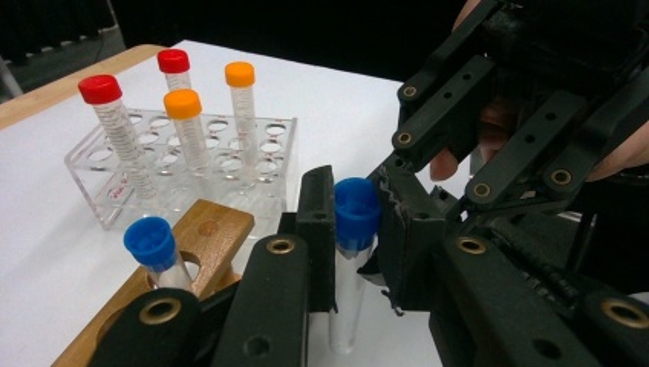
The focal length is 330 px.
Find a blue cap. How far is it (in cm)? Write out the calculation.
Pixel: (357, 199)
Endpoints: (356, 177), (359, 249)
Size in pixels = sqrt((359 - 356)^2 + (249 - 177)^2) = 72 px
Actual size ≈ 2.4 cm
Distance = focal length * actual size / size in pixels = 330 * 2.4 / 72 = 11.0 cm
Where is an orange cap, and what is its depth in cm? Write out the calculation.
Pixel: (182, 106)
Endpoints: (164, 103), (199, 103)
Size in pixels = 199 - 164 = 35 px
Actual size ≈ 2.0 cm
Distance = focal length * actual size / size in pixels = 330 * 2.0 / 35 = 18.9 cm
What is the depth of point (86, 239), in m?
0.27
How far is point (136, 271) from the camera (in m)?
0.15
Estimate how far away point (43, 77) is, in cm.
174.4
